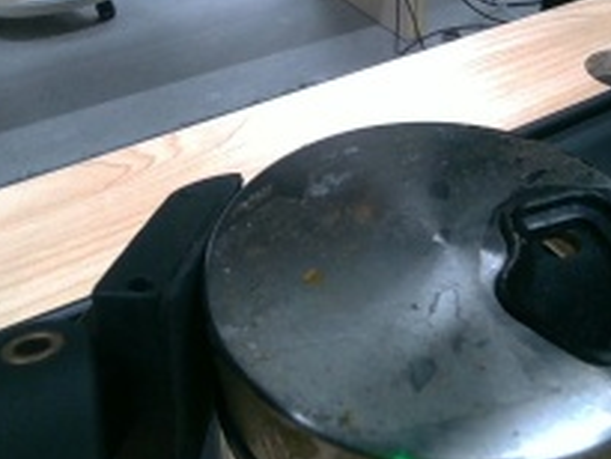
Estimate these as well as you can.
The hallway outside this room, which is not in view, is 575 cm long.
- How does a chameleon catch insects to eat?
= It shoots out its long, sticky tongue to grab them.
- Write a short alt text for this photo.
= A close view from above of a round, shiny lid with a black fitting, beside a pale tabletop.
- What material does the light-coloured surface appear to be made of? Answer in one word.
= Wood
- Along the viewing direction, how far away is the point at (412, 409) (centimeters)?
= 6.4
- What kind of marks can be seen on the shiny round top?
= Small spots and smudges
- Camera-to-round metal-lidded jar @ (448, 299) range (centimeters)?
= 7.3
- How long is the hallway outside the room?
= 575 cm
